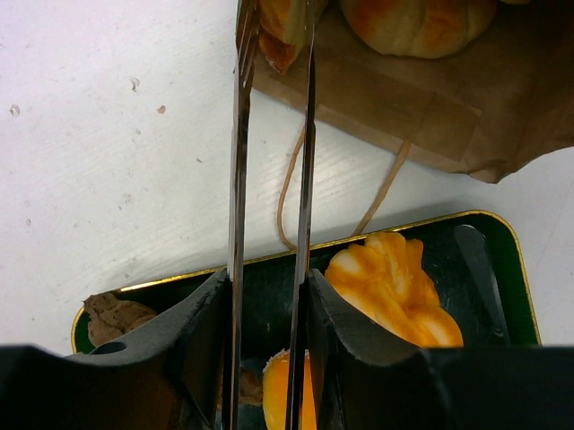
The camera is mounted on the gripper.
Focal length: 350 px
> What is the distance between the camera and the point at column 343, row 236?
Around 0.261 meters
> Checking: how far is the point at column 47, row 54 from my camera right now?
Around 0.255 meters
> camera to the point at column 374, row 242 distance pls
Around 0.231 meters
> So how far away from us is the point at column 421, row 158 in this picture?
Around 0.261 meters
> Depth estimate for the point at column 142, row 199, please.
Around 0.257 meters
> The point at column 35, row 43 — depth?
Around 0.255 meters
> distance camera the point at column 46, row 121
Around 0.255 meters
